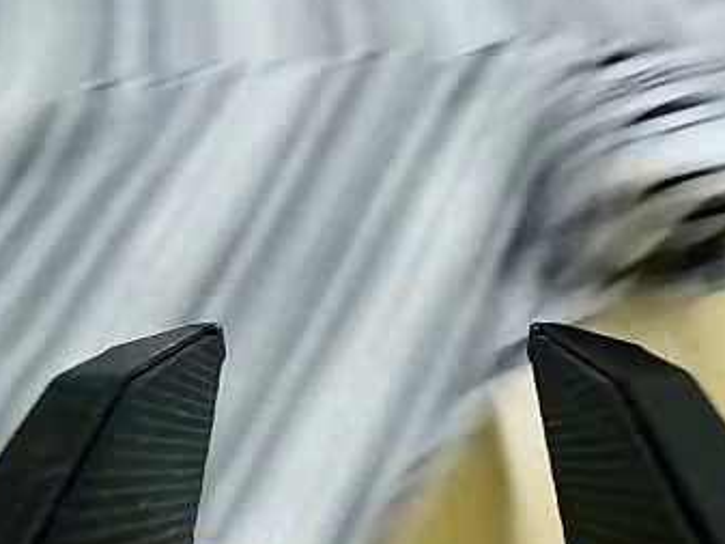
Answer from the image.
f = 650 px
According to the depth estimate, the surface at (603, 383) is 7.1cm from the camera.
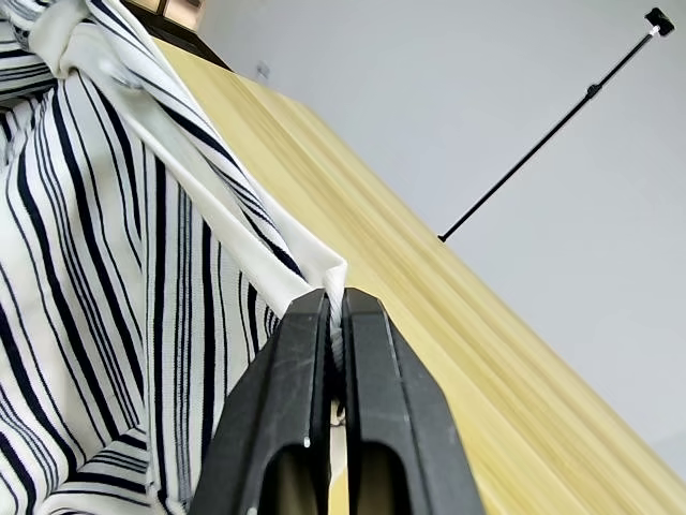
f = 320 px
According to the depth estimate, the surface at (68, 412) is 16.2cm from the camera.
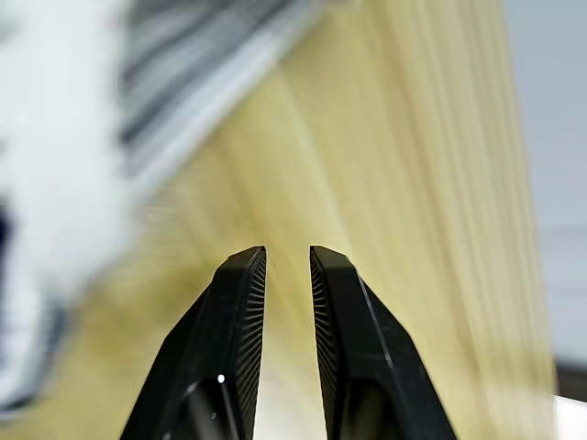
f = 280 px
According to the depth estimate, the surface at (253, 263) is 7.7cm from the camera.
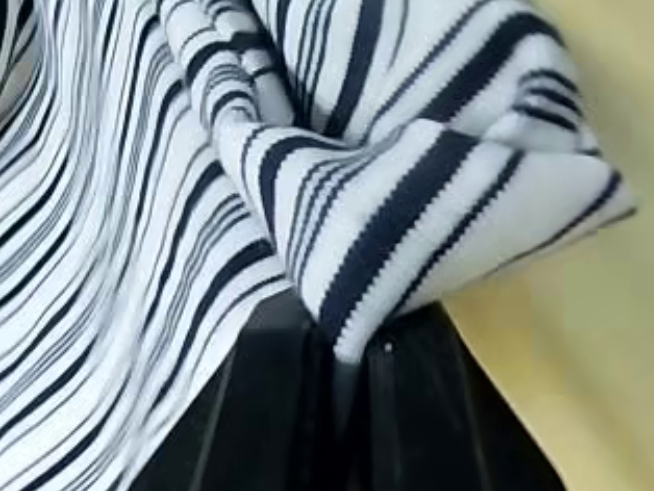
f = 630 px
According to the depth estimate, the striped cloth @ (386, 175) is 7.5cm from the camera.
